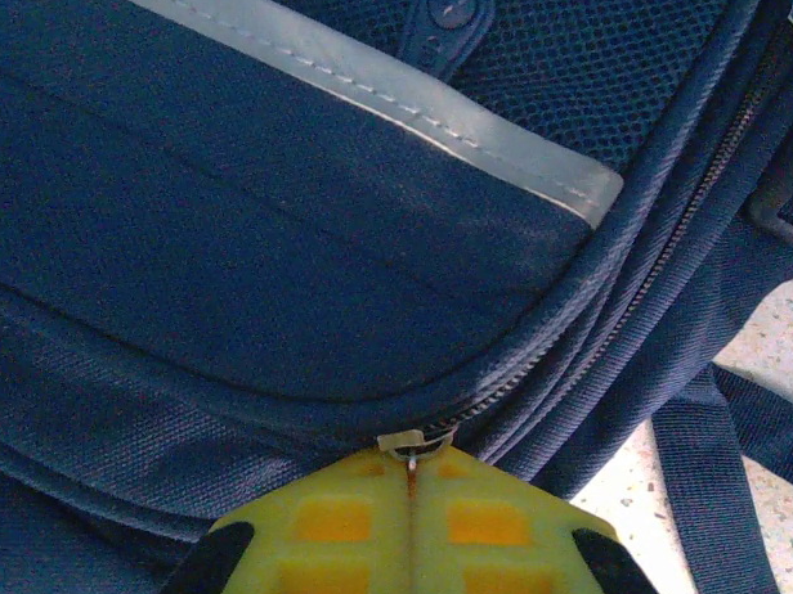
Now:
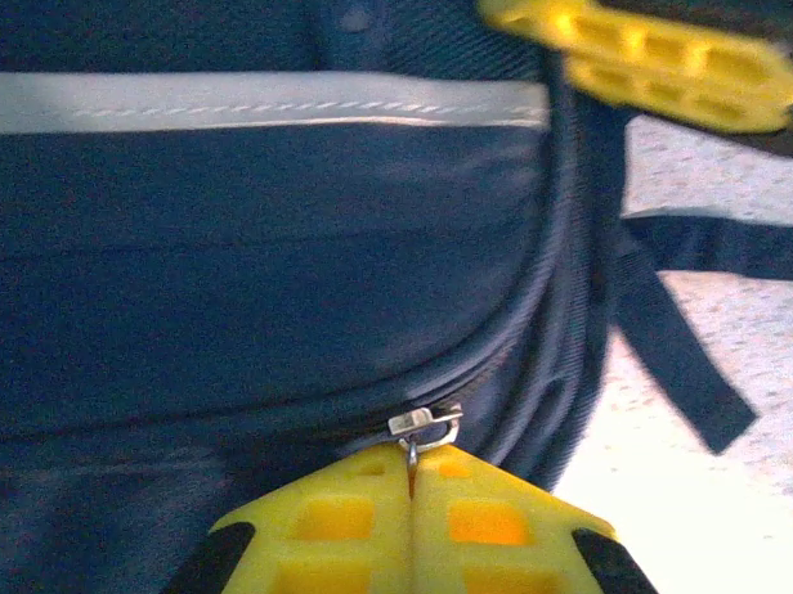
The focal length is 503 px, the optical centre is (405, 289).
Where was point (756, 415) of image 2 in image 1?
out of view
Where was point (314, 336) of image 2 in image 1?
moved
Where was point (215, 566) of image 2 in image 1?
on the gripper
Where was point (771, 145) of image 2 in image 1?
out of view
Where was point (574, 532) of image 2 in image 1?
on the gripper
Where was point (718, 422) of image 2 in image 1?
out of view
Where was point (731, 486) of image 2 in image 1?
out of view
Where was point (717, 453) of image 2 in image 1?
out of view
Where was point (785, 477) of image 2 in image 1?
out of view
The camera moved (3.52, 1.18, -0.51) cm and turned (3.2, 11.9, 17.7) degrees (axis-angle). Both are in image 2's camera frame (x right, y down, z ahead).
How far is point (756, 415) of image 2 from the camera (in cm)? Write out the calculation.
Match in image 1: out of view, so can't triangulate
Depth ≈ 20.3 cm
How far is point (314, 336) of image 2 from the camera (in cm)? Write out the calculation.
Match in image 1: it moved, so can't triangulate
Depth ≈ 8.1 cm
